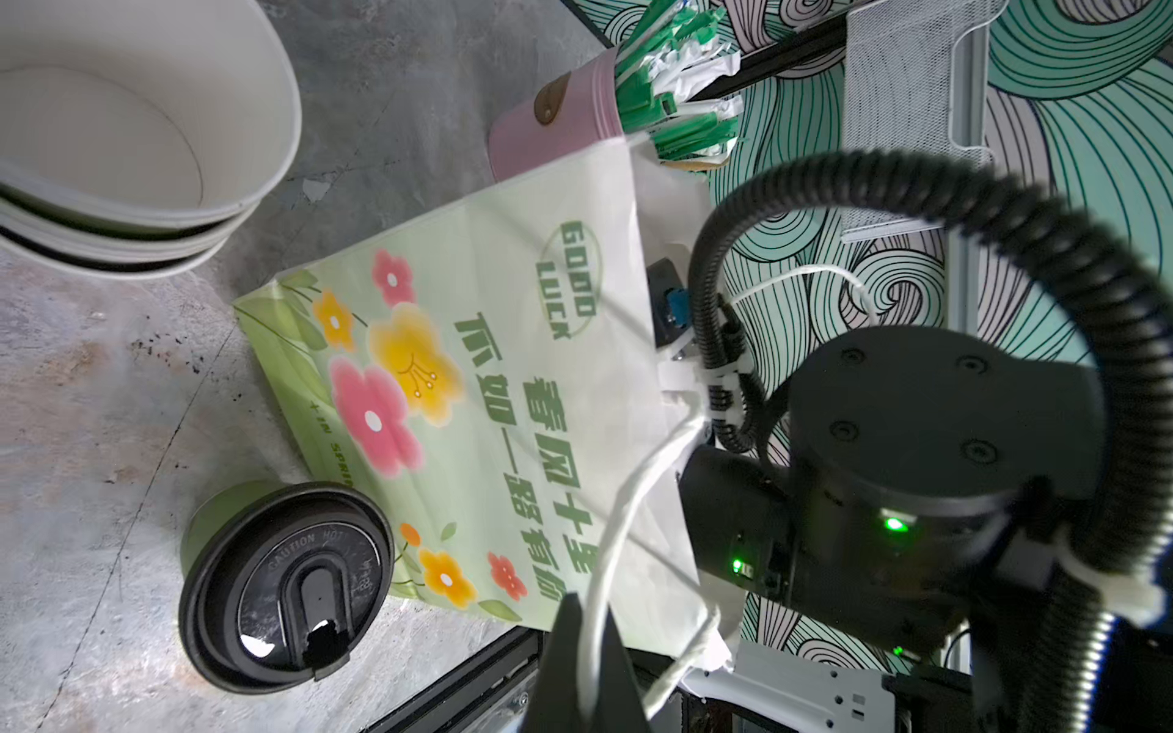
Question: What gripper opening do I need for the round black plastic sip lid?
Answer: 8.1 centimetres

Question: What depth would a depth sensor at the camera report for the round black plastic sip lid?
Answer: 18.5 centimetres

